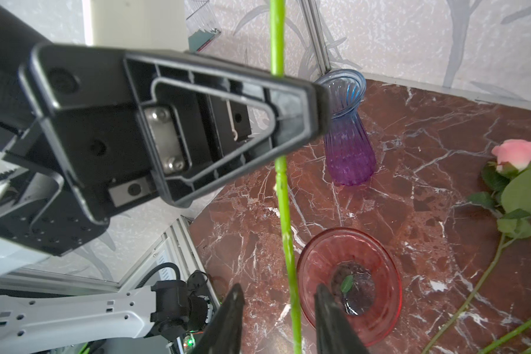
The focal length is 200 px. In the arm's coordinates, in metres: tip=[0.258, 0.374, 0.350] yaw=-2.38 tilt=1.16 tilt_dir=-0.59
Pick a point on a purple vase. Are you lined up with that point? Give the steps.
Purple vase: at (349, 151)
Where the gripper would land if lowered straight down: (363, 323)
Gap right in the image ≈ 0.053 m, after correcting for the viewing angle (in raw pixels, the point is left of the landing spot)
Gap up in the image ≈ 0.250 m
Image right, in the arm's axes = (cos(yaw), sin(yaw)) = (cos(-2.38), sin(-2.38)) = (-0.724, -0.690)
Image up, in the arm's axes = (-sin(yaw), cos(yaw)) = (0.690, -0.724)
Move = gap right · image right + gap up · image up = 0.053 · (-0.724, -0.690) + 0.250 · (0.690, -0.724) = (0.134, -0.218) m
Goal = tip + move = (0.258, 0.374) + (0.134, -0.218) = (0.392, 0.156) m
Length of the move = √(0.134² + (-0.218)²) = 0.256 m
Lined up (within 0.02 m)? 0.256 ≥ 0.02, so no
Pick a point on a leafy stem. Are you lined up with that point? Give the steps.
Leafy stem: at (502, 239)
Where the gripper would land if lowered straight down: (363, 323)
Gap right in the image ≈ 0.230 m
Gap up in the image ≈ 0.094 m
Image right, in the arm's axes = (cos(yaw), sin(yaw)) = (cos(-2.38), sin(-2.38)) = (-0.724, -0.690)
Image up, in the arm's axes = (-sin(yaw), cos(yaw)) = (0.690, -0.724)
Move = gap right · image right + gap up · image up = 0.230 · (-0.724, -0.690) + 0.094 · (0.690, -0.724) = (-0.102, -0.227) m
Goal = tip + move = (0.258, 0.374) + (-0.102, -0.227) = (0.156, 0.147) m
Length of the move = √((-0.102)² + (-0.227)²) = 0.249 m
Lined up (within 0.02 m)? 0.249 ≥ 0.02, so no
